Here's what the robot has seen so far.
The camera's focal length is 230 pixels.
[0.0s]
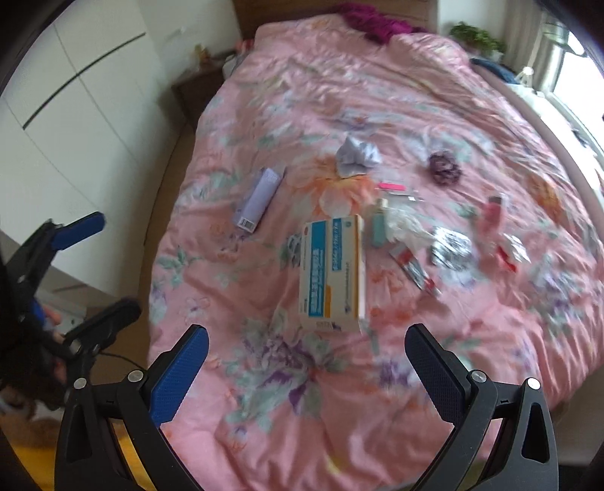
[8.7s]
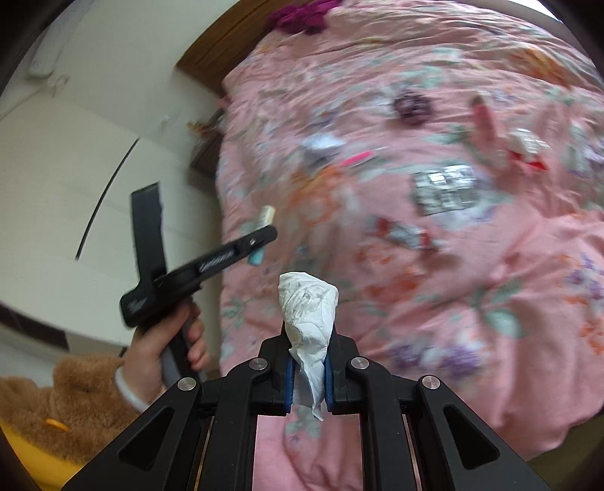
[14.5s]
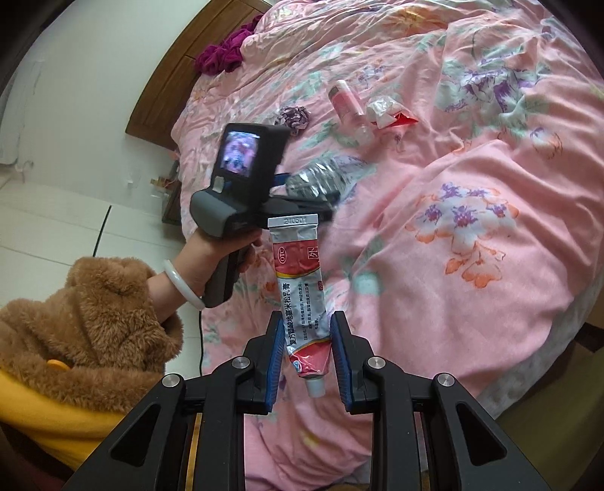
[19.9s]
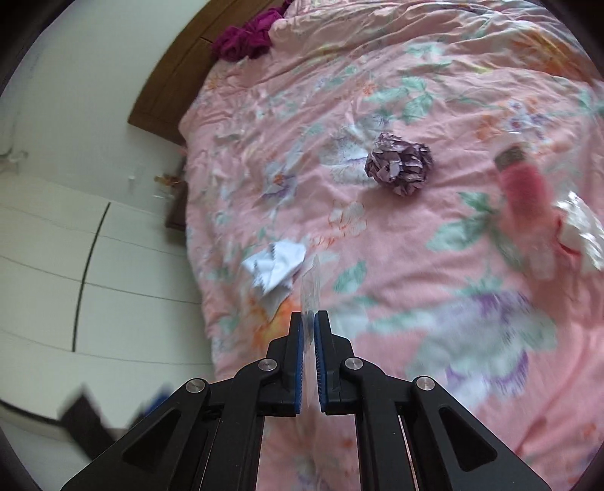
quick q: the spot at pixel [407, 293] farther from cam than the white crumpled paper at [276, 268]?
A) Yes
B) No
B
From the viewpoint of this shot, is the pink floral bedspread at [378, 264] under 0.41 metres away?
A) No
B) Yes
B
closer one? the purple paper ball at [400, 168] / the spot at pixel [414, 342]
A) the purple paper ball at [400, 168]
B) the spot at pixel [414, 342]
B
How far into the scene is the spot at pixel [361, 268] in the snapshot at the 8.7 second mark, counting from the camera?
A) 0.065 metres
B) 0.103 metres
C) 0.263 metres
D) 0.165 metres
C
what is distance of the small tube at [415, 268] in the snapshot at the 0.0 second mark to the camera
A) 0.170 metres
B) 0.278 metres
B
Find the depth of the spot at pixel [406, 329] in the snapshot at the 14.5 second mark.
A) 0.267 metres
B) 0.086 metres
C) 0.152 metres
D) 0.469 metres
C
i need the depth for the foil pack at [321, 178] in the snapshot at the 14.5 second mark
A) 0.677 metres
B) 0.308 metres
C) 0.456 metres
B
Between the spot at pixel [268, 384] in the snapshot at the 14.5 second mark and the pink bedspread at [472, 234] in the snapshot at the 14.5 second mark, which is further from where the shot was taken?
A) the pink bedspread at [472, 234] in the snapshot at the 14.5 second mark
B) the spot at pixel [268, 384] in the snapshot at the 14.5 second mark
A
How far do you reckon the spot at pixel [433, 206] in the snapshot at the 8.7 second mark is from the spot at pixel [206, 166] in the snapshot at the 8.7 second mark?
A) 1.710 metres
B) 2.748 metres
A
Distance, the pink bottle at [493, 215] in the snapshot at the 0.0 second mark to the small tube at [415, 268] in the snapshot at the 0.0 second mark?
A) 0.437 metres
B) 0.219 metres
B
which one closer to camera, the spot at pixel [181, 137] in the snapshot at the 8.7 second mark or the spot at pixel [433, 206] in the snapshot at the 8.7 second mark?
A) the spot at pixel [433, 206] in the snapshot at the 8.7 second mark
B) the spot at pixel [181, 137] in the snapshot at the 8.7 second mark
A
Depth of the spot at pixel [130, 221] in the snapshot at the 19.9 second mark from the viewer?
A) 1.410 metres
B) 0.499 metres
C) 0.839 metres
A
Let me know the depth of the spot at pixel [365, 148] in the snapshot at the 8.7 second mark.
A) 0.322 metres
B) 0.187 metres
A
